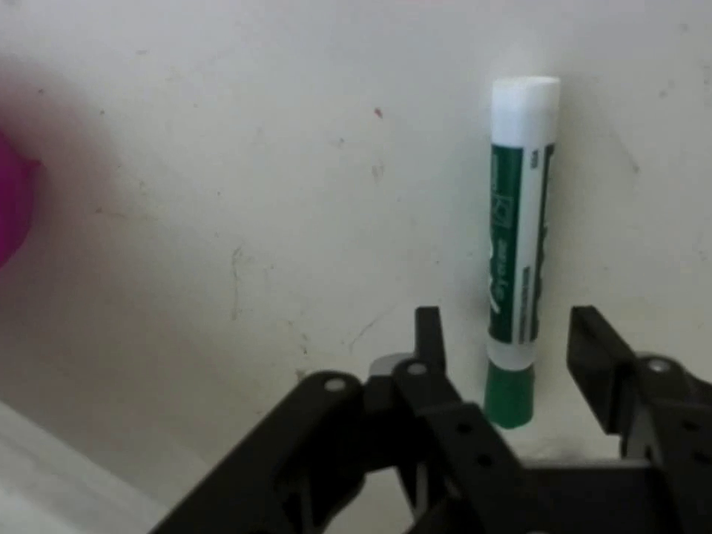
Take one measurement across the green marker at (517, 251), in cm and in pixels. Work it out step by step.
True size ≈ 1.7 cm
Endpoints: (490, 249), (544, 254)
Size in the image = √((544 - 490)² + (254 - 249)²) = 54 px
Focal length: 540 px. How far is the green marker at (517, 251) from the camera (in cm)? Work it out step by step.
Distance from the camera = focal length · true size / size in the image = 540 · 1.7 / 54 = 17.0 cm
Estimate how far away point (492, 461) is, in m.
0.088
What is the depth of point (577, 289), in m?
0.188
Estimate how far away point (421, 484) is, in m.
0.106
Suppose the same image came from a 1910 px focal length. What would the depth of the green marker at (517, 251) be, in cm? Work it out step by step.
Distance from the camera = focal length · true size / size in the image = 1910 · 1.7 / 54 = 60.1 cm
